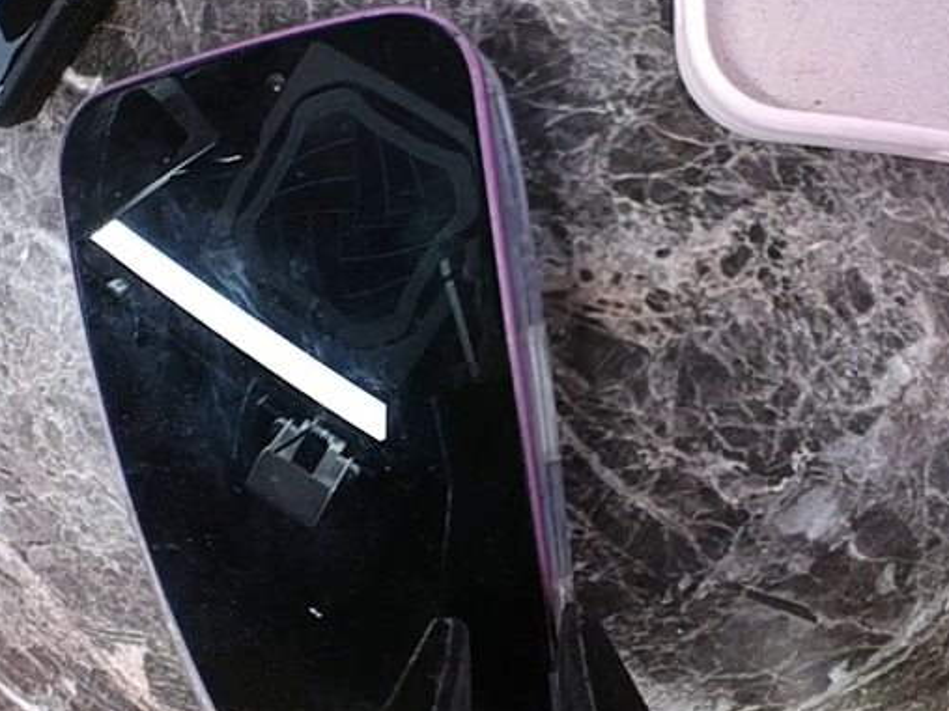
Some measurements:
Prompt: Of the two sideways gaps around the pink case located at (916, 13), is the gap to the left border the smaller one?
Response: no

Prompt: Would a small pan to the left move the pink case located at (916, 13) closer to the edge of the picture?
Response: yes

